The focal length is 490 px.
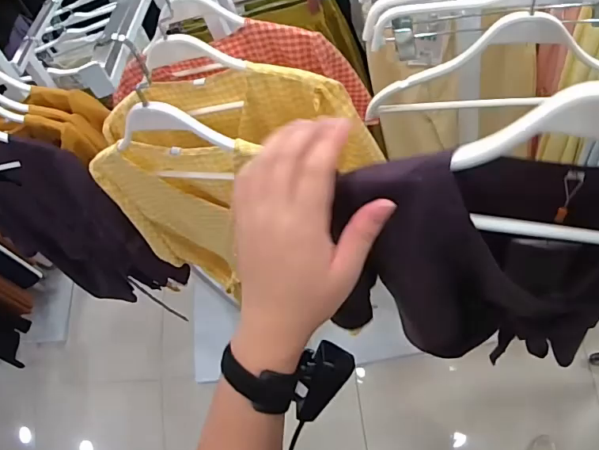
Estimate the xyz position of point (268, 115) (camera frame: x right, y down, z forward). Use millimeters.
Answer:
(-46, -148, 659)

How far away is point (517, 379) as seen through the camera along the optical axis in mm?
1363

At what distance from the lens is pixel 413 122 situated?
1.126 meters

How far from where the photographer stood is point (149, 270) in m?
1.138

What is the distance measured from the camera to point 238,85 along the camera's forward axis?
0.633 metres

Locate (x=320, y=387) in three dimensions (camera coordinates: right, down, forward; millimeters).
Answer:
(11, 130, 377)

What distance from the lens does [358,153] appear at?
68.4cm

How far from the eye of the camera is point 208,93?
65.7 centimetres

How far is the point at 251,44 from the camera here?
2.238 ft

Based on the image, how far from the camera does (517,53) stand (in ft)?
2.953

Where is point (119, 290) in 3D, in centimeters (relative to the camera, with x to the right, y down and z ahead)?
(-48.2, 16.8, 120.5)

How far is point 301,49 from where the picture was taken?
0.680m
